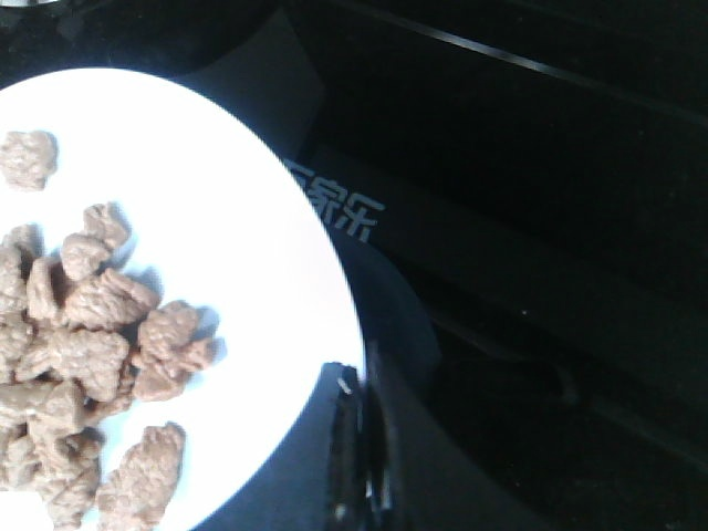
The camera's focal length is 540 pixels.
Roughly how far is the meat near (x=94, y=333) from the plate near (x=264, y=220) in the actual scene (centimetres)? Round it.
6 centimetres

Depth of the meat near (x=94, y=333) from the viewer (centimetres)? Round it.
14 centimetres

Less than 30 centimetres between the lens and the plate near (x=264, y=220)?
Yes

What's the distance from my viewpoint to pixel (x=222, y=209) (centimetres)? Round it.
13 centimetres

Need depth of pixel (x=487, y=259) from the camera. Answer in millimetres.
175 millimetres

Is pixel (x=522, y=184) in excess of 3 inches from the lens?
Yes

